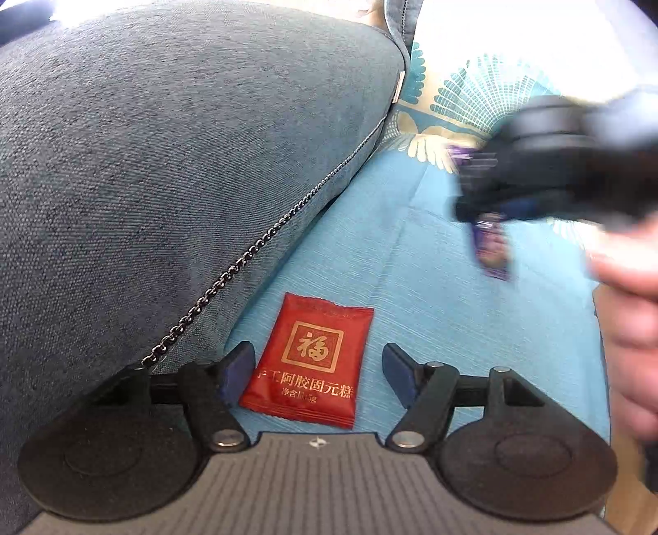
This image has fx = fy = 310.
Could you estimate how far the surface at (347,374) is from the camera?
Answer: 16 centimeters.
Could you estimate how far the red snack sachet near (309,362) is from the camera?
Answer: 17 centimeters.
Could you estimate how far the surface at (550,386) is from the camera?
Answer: 18 centimeters.
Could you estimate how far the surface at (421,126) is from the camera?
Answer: 42 centimeters.
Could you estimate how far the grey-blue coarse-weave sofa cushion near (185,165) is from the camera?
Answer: 10 centimeters.
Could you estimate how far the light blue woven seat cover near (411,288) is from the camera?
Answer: 23 centimeters.
